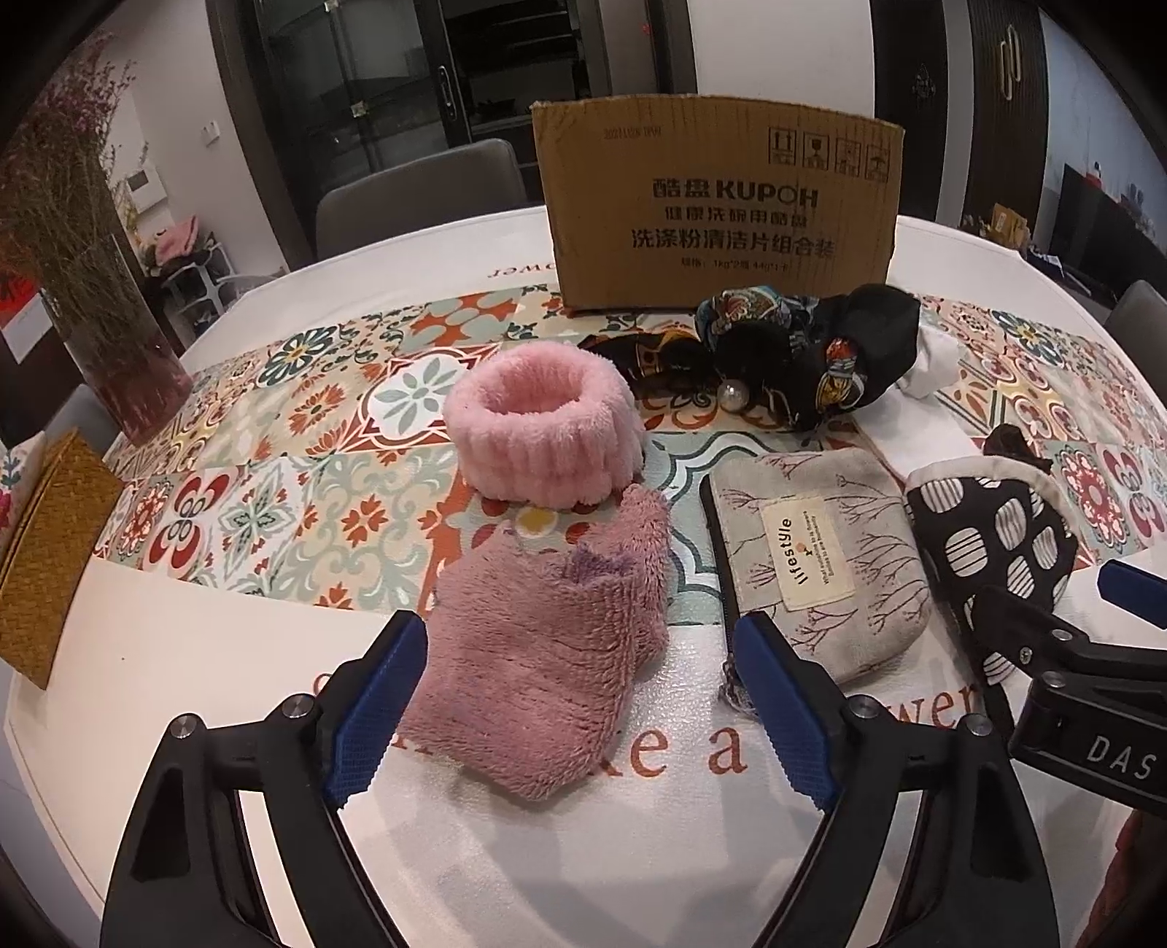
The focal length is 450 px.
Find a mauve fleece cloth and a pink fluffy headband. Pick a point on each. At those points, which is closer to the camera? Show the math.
Mauve fleece cloth: at (540, 643), depth ≈ 12.1 cm
Pink fluffy headband: at (545, 426), depth ≈ 16.0 cm
Comparison: 12.1 < 16.0
Closer: mauve fleece cloth
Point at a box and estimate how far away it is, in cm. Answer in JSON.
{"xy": [675, 199], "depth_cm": 22.0}
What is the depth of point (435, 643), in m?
0.133
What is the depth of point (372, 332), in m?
0.348
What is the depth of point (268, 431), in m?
0.282
